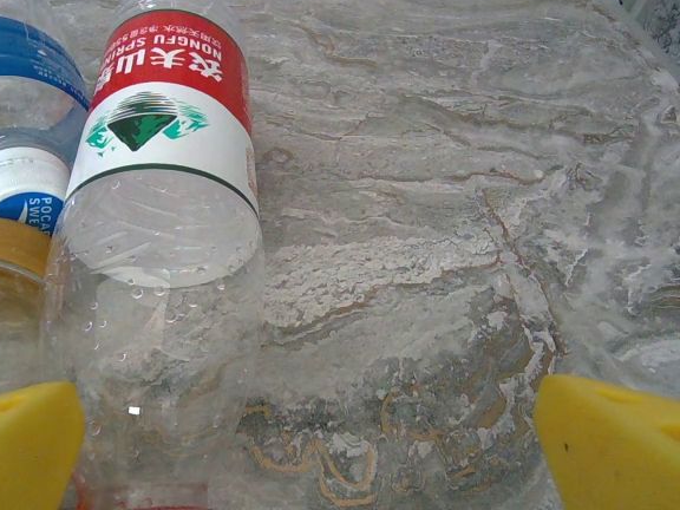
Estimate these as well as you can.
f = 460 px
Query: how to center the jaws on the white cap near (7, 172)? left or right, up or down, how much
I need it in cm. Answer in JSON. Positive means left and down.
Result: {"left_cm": 9.8, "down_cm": -2.4}
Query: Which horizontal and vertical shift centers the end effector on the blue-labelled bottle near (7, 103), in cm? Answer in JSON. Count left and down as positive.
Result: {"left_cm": 10.6, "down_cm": -4.3}
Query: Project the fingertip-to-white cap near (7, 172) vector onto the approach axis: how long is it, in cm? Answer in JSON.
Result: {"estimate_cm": 7.5}
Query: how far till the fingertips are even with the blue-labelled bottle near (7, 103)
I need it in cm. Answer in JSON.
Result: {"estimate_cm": 9.6}
